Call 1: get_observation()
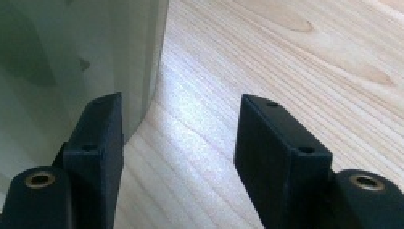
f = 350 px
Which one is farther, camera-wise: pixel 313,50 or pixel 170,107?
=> pixel 313,50
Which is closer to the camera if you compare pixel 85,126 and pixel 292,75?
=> pixel 85,126
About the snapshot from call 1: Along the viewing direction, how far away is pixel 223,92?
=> about 7.3 in
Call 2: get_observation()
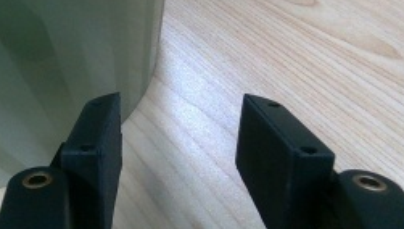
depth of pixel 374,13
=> about 8.2 in
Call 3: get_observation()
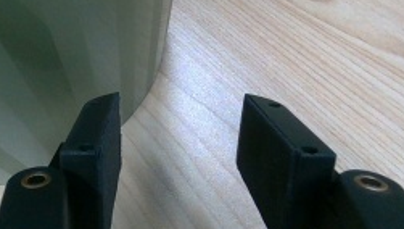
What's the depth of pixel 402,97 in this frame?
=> about 6.9 in
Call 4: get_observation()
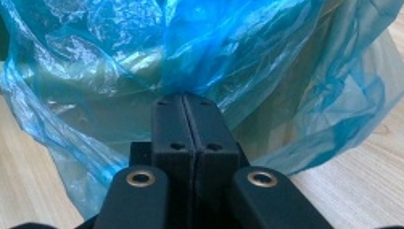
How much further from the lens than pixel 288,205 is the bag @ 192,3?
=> about 1.5 in
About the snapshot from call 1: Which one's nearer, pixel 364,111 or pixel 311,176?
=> pixel 311,176
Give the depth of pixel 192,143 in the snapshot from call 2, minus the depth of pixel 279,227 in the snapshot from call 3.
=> 3.1 in
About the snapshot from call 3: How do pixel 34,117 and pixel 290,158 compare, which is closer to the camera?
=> pixel 290,158
